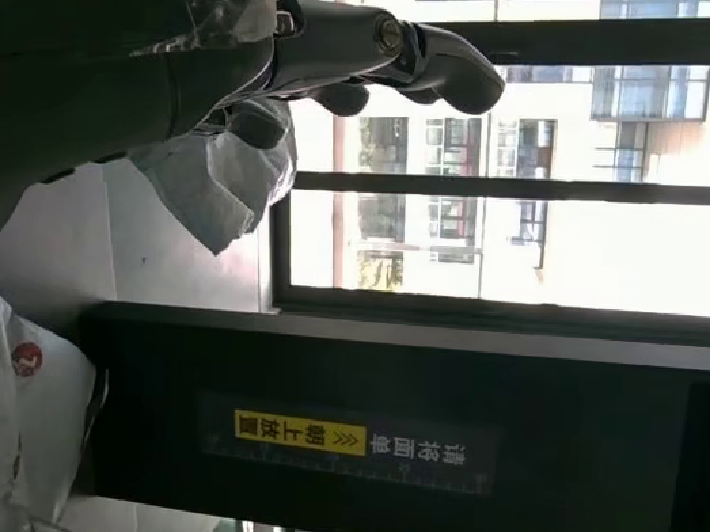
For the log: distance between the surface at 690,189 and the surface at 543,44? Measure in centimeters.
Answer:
79.1cm
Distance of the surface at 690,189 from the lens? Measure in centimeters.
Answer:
223.4cm
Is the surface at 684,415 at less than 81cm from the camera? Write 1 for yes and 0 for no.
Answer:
1
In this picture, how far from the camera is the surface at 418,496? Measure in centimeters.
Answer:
39.3cm
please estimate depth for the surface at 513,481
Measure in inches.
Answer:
14.7in
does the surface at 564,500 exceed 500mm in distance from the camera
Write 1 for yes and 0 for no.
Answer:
0
